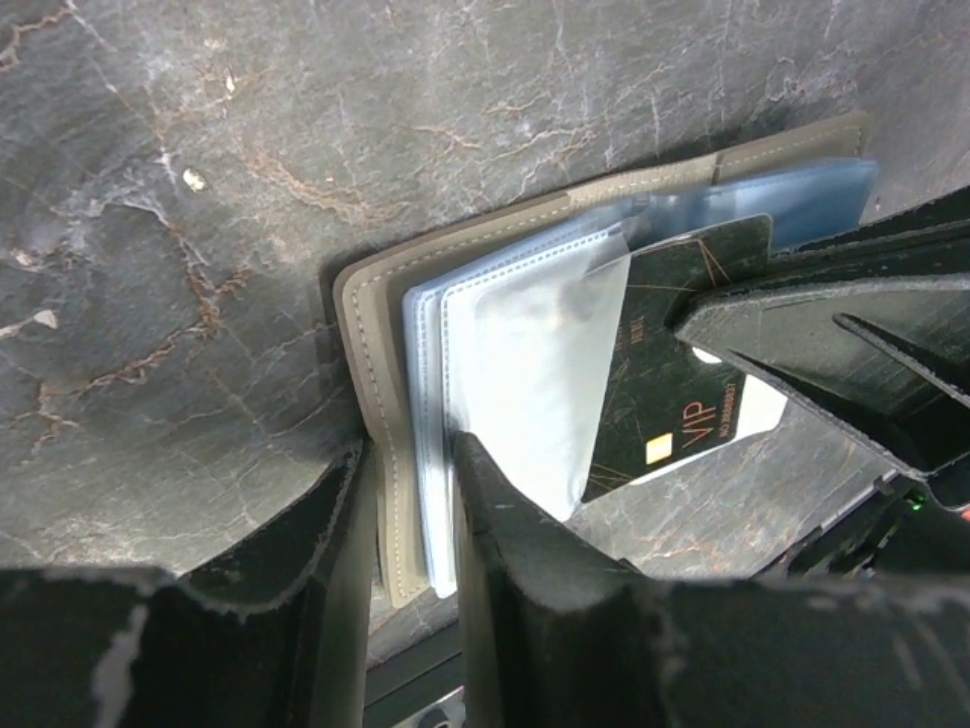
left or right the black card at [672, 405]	Right
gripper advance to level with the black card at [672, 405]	2.8cm
